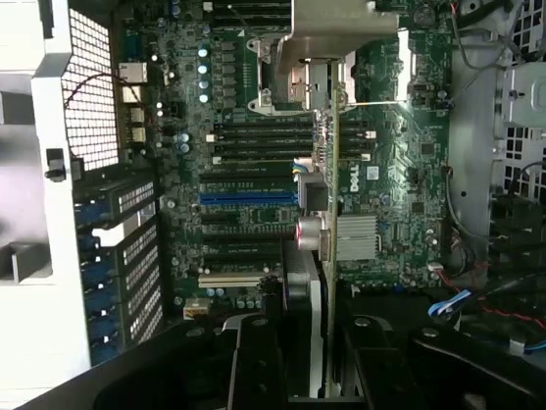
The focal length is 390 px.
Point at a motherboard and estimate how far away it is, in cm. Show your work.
Pixel: (228, 157)
Endpoints: (133, 149), (447, 135)
Apparent span = sqrt((447 - 133)^2 + (149 - 135)^2) = 314 px
Actual span: about 30.0 cm
Distance from the camera = focal length * actual span / apparent span = 390 * 30.0 / 314 = 37.3 cm
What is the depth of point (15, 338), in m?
0.41
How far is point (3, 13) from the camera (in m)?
0.36
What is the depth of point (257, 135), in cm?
36.6
